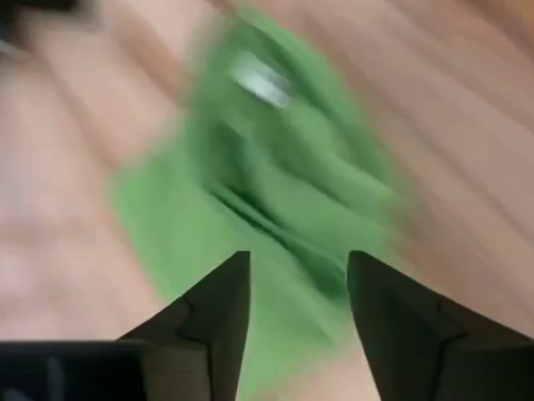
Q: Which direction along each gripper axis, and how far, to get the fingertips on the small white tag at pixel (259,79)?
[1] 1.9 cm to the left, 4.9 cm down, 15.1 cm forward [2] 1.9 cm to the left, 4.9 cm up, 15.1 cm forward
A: 2
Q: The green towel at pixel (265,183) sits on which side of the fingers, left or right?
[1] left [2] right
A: 1
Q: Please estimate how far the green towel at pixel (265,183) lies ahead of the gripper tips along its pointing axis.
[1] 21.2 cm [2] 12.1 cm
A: 2
